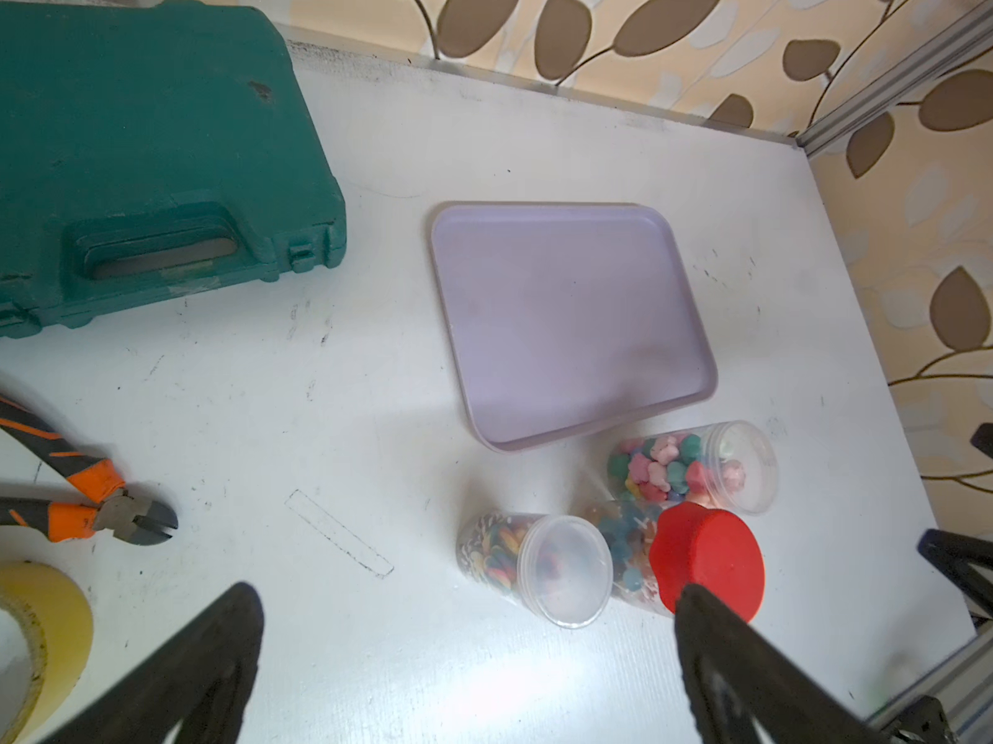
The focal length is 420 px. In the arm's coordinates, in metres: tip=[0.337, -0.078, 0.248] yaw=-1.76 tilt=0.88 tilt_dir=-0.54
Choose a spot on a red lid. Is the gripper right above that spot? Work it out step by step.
Red lid: pixel (705, 549)
Going straight down, the gripper lands at: (347, 553)
Gap right in the image ≈ 0.197 m
Gap up in the image ≈ 0.004 m
Image right, in the arm's axes = (cos(yaw), sin(yaw)) = (cos(-1.76), sin(-1.76)) = (-0.188, -0.982)
Image up, in the arm's axes = (-sin(yaw), cos(yaw)) = (0.982, -0.188)
Move = gap right × image right + gap up × image up = 0.197 × (-0.188, -0.982) + 0.004 × (0.982, -0.188) = (-0.033, -0.194) m
New position = tip + move = (0.337, -0.078) + (-0.033, -0.194) = (0.304, -0.272) m
Distance to move = √((-0.033)² + (-0.194)²) = 0.197 m
Lined up (within 0.02 m)? 0.197 ≥ 0.02, so no
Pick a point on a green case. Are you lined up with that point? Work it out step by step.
Green case: pixel (101, 161)
Going straight down, the gripper lands at: (347, 553)
Gap right in the image ≈ -0.172 m
Gap up in the image ≈ 0.210 m
Image right, in the arm's axes = (cos(yaw), sin(yaw)) = (cos(-1.76), sin(-1.76)) = (-0.188, -0.982)
Image up, in the arm's axes = (-sin(yaw), cos(yaw)) = (0.982, -0.188)
Move = gap right × image right + gap up × image up = -0.172 × (-0.188, -0.982) + 0.210 × (0.982, -0.188) = (0.239, 0.129) m
New position = tip + move = (0.337, -0.078) + (0.239, 0.129) = (0.576, 0.051) m
Distance to move = √(0.239² + 0.129²) = 0.272 m
Lined up (within 0.02 m)? 0.272 ≥ 0.02, so no
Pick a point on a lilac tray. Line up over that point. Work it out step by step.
Lilac tray: pixel (573, 316)
Going straight down, the gripper lands at: (347, 553)
Gap right in the image ≈ 0.200 m
Gap up in the image ≈ 0.205 m
Image right, in the arm's axes = (cos(yaw), sin(yaw)) = (cos(-1.76), sin(-1.76)) = (-0.188, -0.982)
Image up, in the arm's axes = (-sin(yaw), cos(yaw)) = (0.982, -0.188)
Move = gap right × image right + gap up × image up = 0.200 × (-0.188, -0.982) + 0.205 × (0.982, -0.188) = (0.164, -0.235) m
New position = tip + move = (0.337, -0.078) + (0.164, -0.235) = (0.501, -0.313) m
Distance to move = √(0.164² + (-0.235)²) = 0.287 m
Lined up to begin with (within 0.02 m)? 0.287 ≥ 0.02, so no
